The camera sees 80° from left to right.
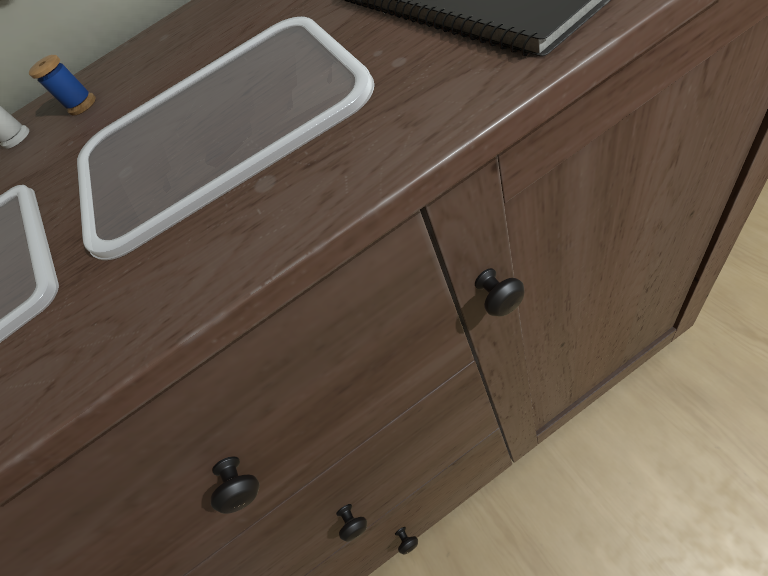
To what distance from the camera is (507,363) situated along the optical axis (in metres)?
0.500

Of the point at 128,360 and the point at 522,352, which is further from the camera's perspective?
the point at 522,352

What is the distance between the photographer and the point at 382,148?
0.260 meters

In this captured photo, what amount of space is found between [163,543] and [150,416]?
170mm

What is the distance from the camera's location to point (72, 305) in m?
0.271

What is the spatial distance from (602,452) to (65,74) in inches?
37.76

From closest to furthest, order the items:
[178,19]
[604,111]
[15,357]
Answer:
[15,357] → [604,111] → [178,19]

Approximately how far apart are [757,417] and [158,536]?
3.123 ft

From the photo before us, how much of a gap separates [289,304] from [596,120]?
234 mm

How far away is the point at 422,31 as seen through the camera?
313 millimetres

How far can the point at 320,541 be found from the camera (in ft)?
1.833

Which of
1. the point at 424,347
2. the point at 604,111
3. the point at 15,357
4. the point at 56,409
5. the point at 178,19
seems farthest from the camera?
the point at 178,19

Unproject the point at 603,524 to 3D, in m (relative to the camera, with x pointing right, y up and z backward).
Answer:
(0.382, -0.411, -0.797)

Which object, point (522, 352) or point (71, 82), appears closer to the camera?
point (71, 82)

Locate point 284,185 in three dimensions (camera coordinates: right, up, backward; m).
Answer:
(-0.059, 0.060, -0.270)

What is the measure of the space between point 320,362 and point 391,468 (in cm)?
26.1

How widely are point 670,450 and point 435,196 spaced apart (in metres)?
0.824

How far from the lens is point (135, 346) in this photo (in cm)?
23.7

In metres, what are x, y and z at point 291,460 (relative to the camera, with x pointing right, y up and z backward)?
(-0.079, -0.147, -0.389)

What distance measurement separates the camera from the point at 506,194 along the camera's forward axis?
0.306 meters

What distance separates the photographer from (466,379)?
1.544ft

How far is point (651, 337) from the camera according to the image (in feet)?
2.576

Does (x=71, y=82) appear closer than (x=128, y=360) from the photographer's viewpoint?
No
